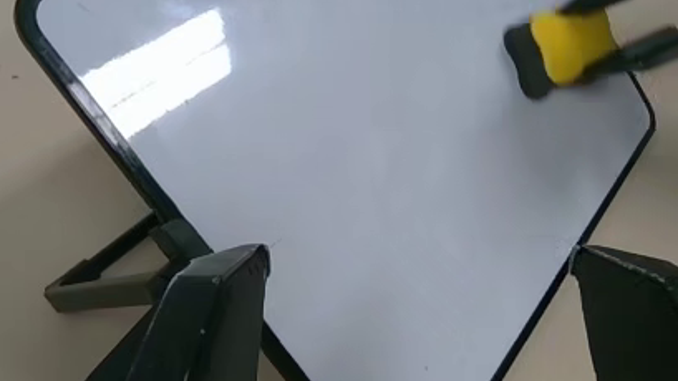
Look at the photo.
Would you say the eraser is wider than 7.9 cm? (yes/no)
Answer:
no
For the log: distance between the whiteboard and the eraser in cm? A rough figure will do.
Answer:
13
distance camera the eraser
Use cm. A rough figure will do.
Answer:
30
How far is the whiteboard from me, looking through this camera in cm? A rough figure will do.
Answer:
23
